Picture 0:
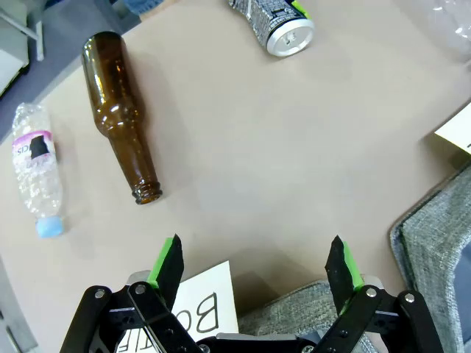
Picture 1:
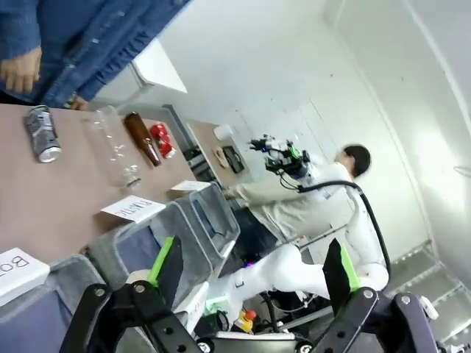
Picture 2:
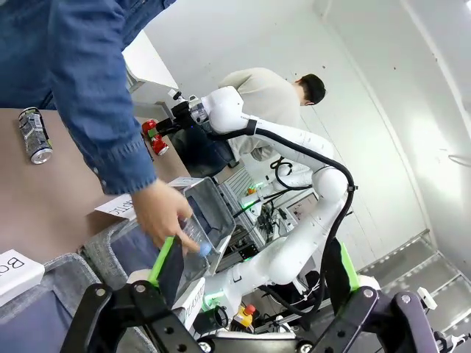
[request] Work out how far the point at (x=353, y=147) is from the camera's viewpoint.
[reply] ~350.8 centimeters.
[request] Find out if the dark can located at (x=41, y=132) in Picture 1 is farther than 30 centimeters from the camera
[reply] Yep.
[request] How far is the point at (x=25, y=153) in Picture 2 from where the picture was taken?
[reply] ~45.6 centimeters.
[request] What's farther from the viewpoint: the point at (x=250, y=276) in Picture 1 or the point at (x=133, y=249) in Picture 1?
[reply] The point at (x=250, y=276) in Picture 1.
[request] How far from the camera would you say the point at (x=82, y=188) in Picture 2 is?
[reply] ~57.9 centimeters.
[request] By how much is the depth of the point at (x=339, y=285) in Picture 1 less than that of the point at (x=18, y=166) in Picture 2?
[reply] 30.3 centimeters.
